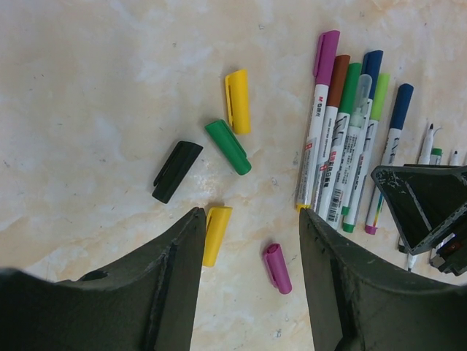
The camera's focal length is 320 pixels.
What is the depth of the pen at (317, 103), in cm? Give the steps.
Physical size: about 13.6 cm
Edges: (300, 209), (330, 30)
Apparent size = sqrt((330 - 300)^2 + (209 - 30)^2) = 181 px
Depth = focal length * physical size / apparent size = 320 * 13.6 / 181 = 24.0 cm
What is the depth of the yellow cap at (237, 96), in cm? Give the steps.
Physical size: about 4.0 cm
Edges: (236, 72), (239, 134)
Apparent size = sqrt((239 - 236)^2 + (134 - 72)^2) = 62 px
Depth = focal length * physical size / apparent size = 320 * 4.0 / 62 = 20.6 cm
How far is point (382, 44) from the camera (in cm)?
27.7
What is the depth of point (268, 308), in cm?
25.3
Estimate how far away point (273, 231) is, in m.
0.245
